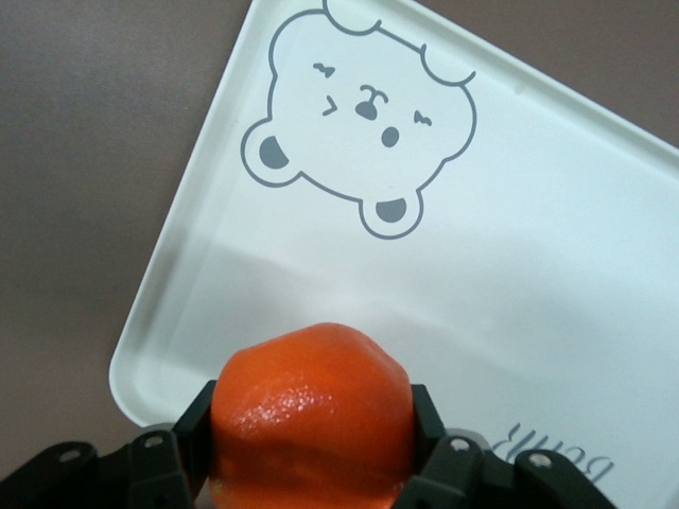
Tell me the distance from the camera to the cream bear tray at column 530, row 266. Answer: 9.3 inches
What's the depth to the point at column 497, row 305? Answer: 9.4 inches
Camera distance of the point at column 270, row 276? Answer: 9.1 inches
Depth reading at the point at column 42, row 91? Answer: 8.2 inches
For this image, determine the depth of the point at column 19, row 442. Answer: 9.6 inches
